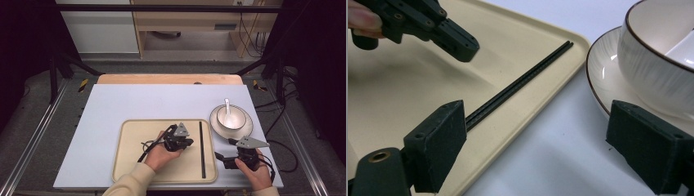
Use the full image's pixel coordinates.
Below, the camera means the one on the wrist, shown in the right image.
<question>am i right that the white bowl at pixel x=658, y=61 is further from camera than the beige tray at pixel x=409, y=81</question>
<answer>No</answer>
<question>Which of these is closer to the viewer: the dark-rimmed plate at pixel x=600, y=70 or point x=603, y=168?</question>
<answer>Point x=603, y=168</answer>
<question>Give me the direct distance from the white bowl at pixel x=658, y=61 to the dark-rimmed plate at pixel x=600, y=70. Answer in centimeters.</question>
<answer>Approximately 7.3 cm</answer>
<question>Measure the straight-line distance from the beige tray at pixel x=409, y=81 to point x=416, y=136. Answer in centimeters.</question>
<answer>Approximately 17.4 cm</answer>
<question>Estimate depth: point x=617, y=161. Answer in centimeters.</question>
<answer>Approximately 13.3 cm</answer>
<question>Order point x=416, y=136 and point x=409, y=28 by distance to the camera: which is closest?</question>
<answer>Point x=416, y=136</answer>
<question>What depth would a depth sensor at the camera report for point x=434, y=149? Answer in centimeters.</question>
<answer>Approximately 6.6 cm</answer>
